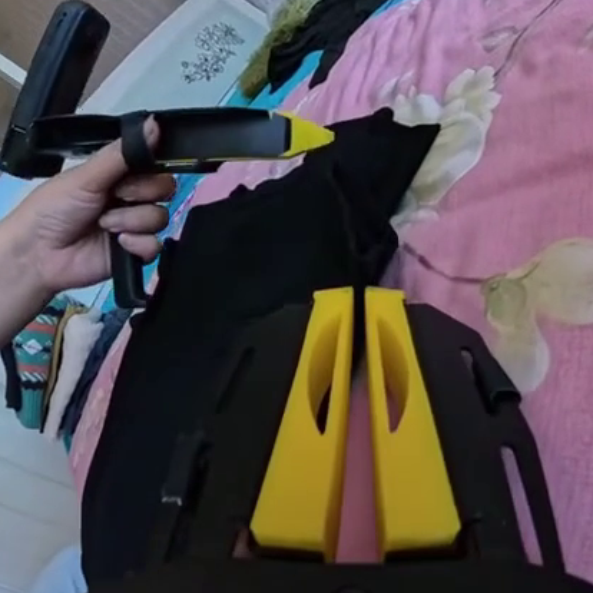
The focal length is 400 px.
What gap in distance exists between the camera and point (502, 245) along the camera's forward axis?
155 mm

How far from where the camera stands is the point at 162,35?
164.7 centimetres

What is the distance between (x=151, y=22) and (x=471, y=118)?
7.565 ft

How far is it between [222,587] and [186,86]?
6.446 ft

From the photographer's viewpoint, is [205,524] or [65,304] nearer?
[205,524]

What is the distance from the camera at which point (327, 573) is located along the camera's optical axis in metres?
0.049

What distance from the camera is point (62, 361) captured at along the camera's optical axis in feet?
3.113

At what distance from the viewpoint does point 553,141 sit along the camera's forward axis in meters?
0.161

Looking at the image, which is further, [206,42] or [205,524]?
[206,42]

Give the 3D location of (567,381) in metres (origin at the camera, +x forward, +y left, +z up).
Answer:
(0.106, -0.085, -0.027)

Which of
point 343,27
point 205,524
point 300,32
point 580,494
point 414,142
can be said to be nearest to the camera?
point 205,524

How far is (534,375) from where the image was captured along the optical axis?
11.6 cm

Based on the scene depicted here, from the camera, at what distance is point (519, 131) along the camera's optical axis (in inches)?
7.27

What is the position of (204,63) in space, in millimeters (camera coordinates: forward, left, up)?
(1716, 467, 1093)

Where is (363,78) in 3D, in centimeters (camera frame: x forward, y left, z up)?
(43.5, -7.3, 26.1)

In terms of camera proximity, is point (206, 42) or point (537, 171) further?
point (206, 42)

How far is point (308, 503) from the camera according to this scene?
64 mm

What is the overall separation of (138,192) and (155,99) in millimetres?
1694

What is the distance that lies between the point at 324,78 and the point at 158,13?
1.922 metres

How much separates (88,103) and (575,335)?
1.872 metres

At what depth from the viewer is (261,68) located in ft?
4.134

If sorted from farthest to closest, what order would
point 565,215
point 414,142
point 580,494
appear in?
point 414,142, point 565,215, point 580,494

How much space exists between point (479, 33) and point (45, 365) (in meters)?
1.095
